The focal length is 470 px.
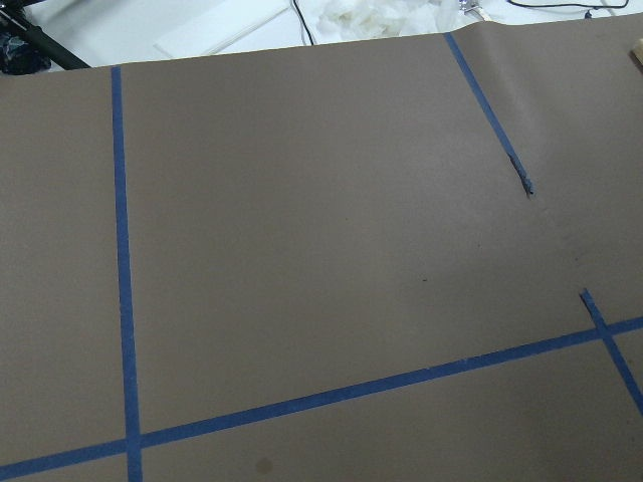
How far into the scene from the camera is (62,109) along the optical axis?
487 millimetres

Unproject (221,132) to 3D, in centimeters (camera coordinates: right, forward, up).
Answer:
(-10.5, 48.8, 11.7)

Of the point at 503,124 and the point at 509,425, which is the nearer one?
the point at 509,425

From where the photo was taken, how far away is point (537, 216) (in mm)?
469

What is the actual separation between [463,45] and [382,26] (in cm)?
16.4

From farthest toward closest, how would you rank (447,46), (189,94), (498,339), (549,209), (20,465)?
(447,46), (189,94), (549,209), (498,339), (20,465)

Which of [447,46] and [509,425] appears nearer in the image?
[509,425]

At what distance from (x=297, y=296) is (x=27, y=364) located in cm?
22.0

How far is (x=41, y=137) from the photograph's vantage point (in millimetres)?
468

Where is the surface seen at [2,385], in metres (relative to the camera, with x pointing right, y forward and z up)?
(-0.246, 0.357, -0.109)

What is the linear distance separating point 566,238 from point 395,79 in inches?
10.08

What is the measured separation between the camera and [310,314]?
40.3 centimetres

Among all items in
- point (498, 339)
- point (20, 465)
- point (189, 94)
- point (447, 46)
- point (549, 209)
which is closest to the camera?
point (20, 465)

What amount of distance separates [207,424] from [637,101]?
594mm

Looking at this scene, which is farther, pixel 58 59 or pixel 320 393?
pixel 58 59

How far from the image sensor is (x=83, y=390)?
14.18 inches

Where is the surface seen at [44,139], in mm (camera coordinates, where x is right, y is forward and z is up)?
(-279, 468, 105)

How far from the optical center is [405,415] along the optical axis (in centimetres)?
36.9

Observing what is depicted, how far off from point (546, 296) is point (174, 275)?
336 millimetres

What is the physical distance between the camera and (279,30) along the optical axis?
72.1 centimetres

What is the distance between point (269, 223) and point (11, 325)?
230 millimetres

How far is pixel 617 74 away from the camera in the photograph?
1.895 feet

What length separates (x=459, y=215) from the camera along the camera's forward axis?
1.517 feet
